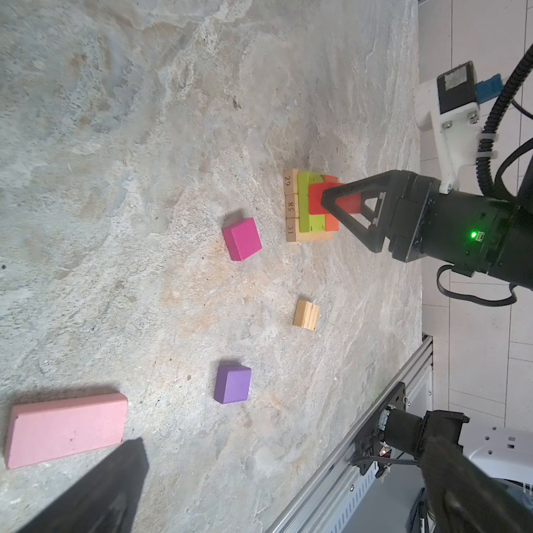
After rotating the frame by 180°, which direction from the pink block at (58, 428), left or right, would you look to find the lime green block at (313, 223)?
left
If this picture were rotated 180 degrees, would the pink block at (58, 428) end up to the right or left of the small tan cube at (307, 315)?
right
If I tell someone to run a cable straight from the camera to one object, which needs more cable, the pink block at (58, 428) or the small tan cube at (307, 315)?
the small tan cube
Comparing closeness to the camera, which of these claims is a mistake: the pink block at (58, 428) is nearer or the small tan cube at (307, 315) is nearer?
the small tan cube is nearer
